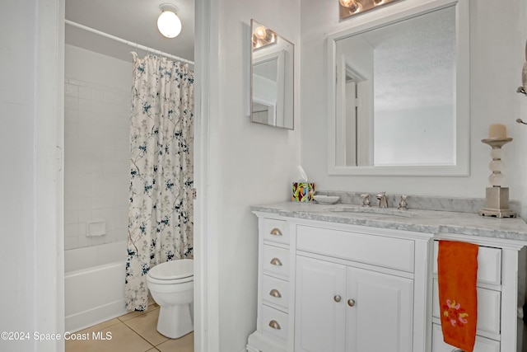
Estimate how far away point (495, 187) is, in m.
1.338
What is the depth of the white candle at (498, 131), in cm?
133.9
